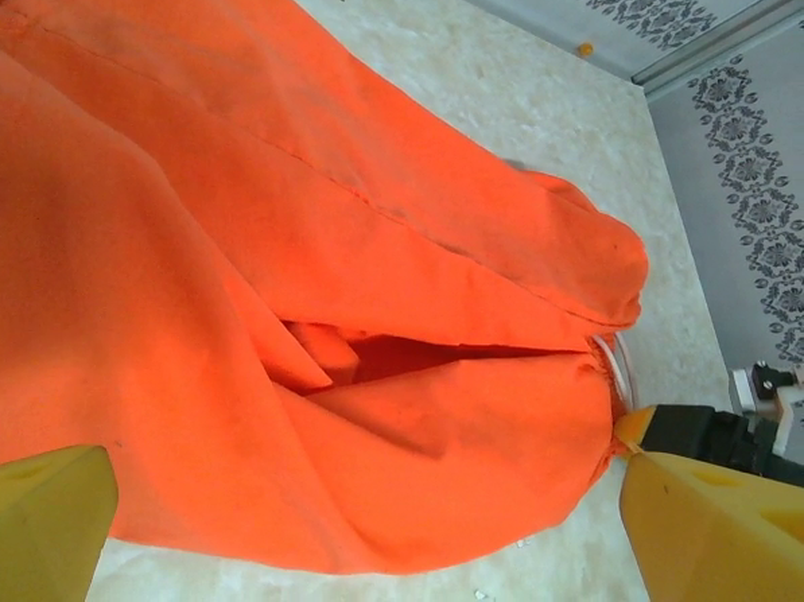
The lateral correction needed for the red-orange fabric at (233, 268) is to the left.
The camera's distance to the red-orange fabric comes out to 9.6 inches.
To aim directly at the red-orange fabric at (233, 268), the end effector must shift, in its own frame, down.
